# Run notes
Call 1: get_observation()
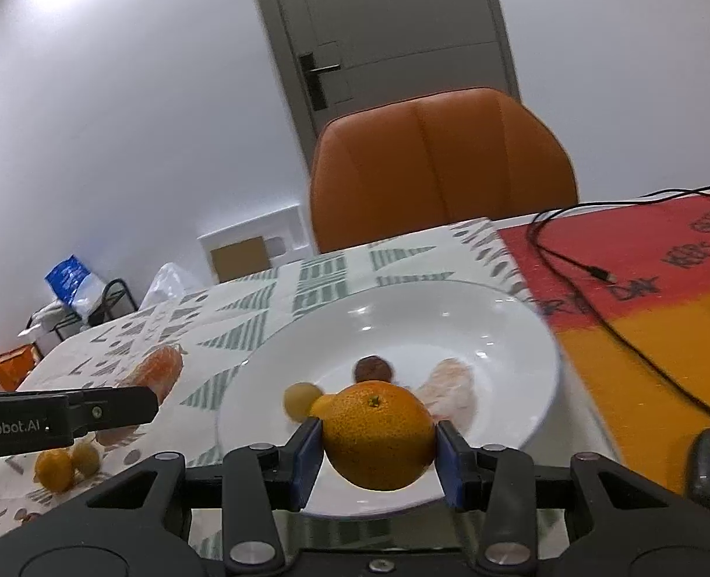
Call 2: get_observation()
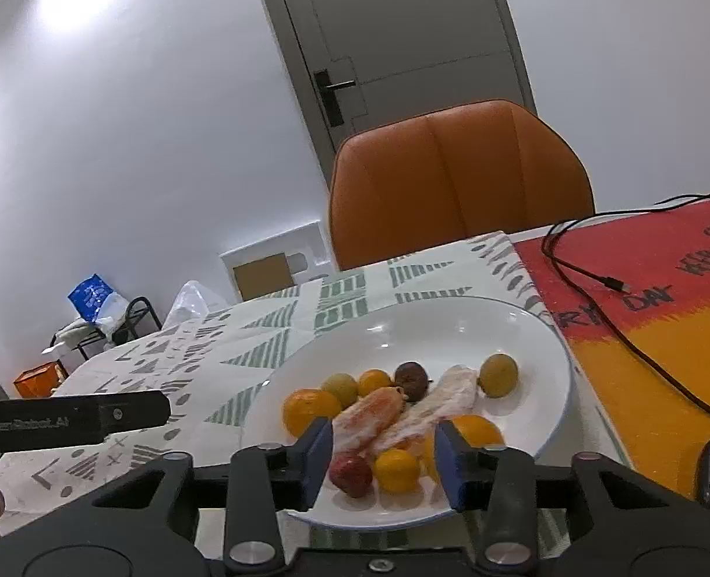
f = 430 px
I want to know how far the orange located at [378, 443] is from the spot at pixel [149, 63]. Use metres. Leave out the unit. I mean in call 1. 1.91
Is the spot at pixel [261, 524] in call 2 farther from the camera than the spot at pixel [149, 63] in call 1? No.
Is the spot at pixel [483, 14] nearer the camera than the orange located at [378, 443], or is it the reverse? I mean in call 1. orange located at [378, 443]
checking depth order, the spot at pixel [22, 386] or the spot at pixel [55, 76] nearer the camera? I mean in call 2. spot at pixel [55, 76]
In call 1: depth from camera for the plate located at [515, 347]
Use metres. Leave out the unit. 0.25
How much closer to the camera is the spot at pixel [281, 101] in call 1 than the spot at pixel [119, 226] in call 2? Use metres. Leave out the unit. 0.25
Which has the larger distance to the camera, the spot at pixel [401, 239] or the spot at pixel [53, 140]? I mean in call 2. spot at pixel [53, 140]
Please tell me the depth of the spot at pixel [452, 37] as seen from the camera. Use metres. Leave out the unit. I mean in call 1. 1.46
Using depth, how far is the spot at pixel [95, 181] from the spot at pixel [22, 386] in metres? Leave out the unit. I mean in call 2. 1.39
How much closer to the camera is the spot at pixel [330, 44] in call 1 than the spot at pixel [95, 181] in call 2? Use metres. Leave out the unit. 0.26
